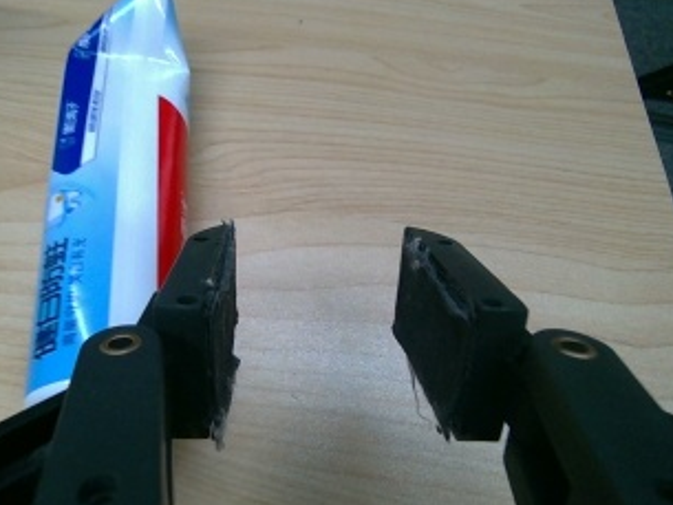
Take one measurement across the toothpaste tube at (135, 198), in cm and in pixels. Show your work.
Real size ≈ 3.8 cm
Edges: (49, 189), (183, 204)
Size in pixels = √((183 − 49)² + (204 − 189)²) = 135 px
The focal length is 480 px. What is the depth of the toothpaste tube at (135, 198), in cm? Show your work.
Distance from the camera = focal length × real size ÷ size in pixels = 480 × 3.8 ÷ 135 = 13.5 cm
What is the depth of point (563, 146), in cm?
19.2
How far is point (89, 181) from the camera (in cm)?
13.7
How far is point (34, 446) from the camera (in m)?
0.066
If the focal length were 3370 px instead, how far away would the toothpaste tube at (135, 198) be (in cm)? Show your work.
Distance from the camera = focal length × real size ÷ size in pixels = 3370 × 3.8 ÷ 135 = 94.9 cm
